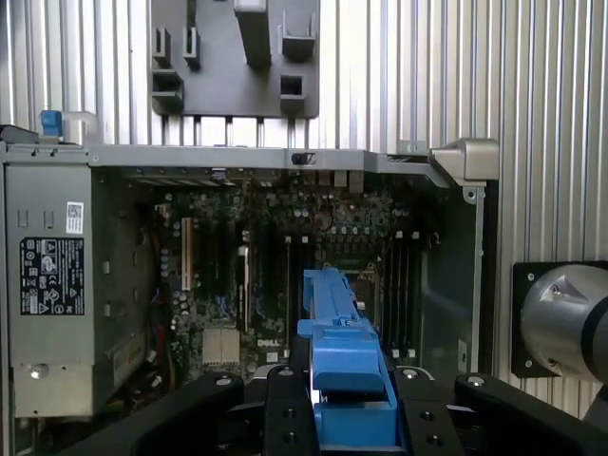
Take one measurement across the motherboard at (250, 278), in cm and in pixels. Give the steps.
True size: about 30.2 cm
Edges: (164, 286), (406, 265)
Apparent size = sqrt((406 - 164)^2 + (286 - 265)^2) = 243 px
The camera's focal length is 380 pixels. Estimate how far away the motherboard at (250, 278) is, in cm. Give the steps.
Distance = focal length * true size / apparent size = 380 * 30.2 / 243 = 47.2 cm
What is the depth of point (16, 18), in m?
0.449
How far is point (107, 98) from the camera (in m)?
0.459
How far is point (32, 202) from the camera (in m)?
0.302
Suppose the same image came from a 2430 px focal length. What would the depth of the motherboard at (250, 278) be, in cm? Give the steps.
Distance = focal length * true size / apparent size = 2430 * 30.2 / 243 = 302.0 cm
